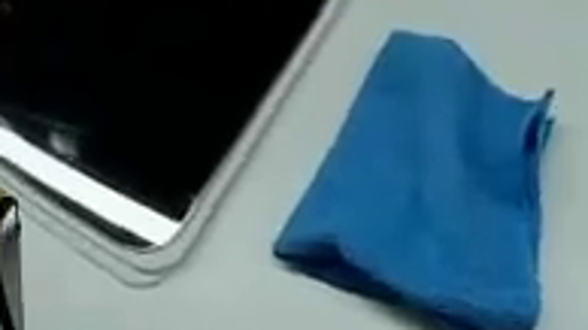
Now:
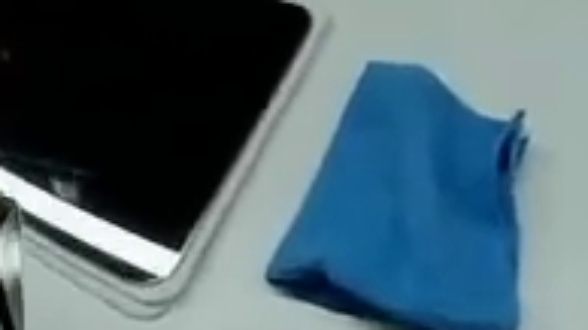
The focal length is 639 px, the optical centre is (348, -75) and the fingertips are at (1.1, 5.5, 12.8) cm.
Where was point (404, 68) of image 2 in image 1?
[430, 39]
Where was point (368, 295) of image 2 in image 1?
[381, 274]
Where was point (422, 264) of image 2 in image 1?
[443, 244]
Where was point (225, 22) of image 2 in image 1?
out of view
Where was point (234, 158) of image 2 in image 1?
[245, 125]
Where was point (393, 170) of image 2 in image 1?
[415, 145]
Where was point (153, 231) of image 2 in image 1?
[154, 197]
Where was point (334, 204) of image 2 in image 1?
[350, 177]
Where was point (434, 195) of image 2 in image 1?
[459, 172]
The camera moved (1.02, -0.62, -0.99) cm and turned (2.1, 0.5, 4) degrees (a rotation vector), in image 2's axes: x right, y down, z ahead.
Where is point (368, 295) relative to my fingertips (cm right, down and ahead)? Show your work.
In image 1: (381, 274)
Lens distortion: too large to triangulate
Estimated depth ≈ 18.4 cm
Right of the camera ≈ 0.6 cm
Down from the camera ≈ 12.2 cm
From the fingertips = (right, down, depth) − fingertips = (0.6, 12.2, 18.4) − (1.1, 5.5, 12.8) = (-0.5, 6.7, 5.6) cm
Would closing now pinch that exact spot? no
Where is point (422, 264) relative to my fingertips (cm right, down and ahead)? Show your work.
In image 1: (443, 244)
Lens distortion: too large to triangulate
Estimated depth ≈ 18.9 cm
Right of the camera ≈ 2.4 cm
Down from the camera ≈ 11.3 cm
From the fingertips = (right, down, depth) − fingertips = (2.4, 11.3, 18.9) − (1.1, 5.5, 12.8) = (1.3, 5.8, 6.1) cm
Would closing now pinch that exact spot? no
